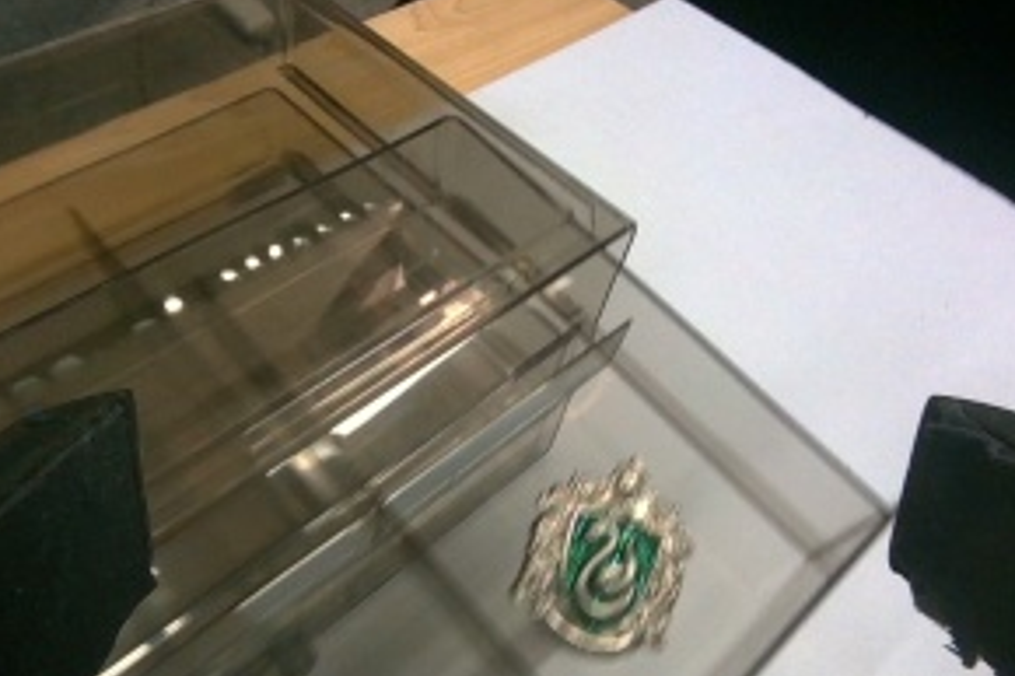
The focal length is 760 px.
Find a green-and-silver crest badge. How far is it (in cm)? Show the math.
Pixel: (603, 555)
Edge pixels: (530, 529), (684, 577)
Span in pixels = √((684 − 530)² + (577 − 529)²) = 161 px
True span ≈ 4.9 cm
Distance from the camera = focal length × true span / span in pixels = 760 × 4.9 / 161 = 23.1 cm
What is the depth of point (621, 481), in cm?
25.0
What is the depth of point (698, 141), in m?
0.349
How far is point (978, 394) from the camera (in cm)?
28.4
